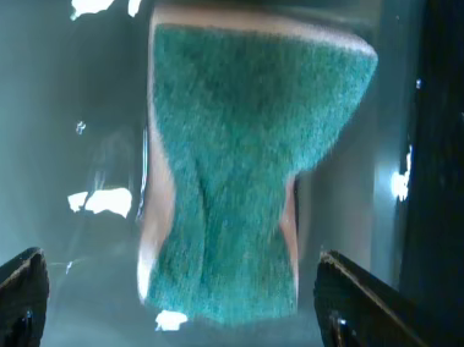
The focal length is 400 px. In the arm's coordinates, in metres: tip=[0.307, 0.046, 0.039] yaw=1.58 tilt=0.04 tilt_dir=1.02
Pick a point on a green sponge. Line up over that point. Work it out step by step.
Green sponge: at (245, 152)
Spot straight below the gripper: (177, 226)
Offset right in the image ≈ 0.016 m
Offset up in the image ≈ 0.024 m
Image right, in the arm's axes = (cos(yaw), sin(yaw)) = (cos(1.58), sin(1.58)) = (-0.009, 1.000)
Image up, in the arm's axes = (-sin(yaw), cos(yaw)) = (-1.000, -0.009)
Move = offset right * image right + offset up * image up = 0.016 * (-0.009, 1.000) + 0.024 * (-1.000, -0.009) = (-0.024, 0.016) m
New position = tip + move = (0.307, 0.046) + (-0.024, 0.016) = (0.283, 0.062) m
Length of the move = sqrt((-0.024)^2 + 0.016^2) = 0.029 m
Already lined up (within 0.02 m)? 0.029 >= 0.02, so no
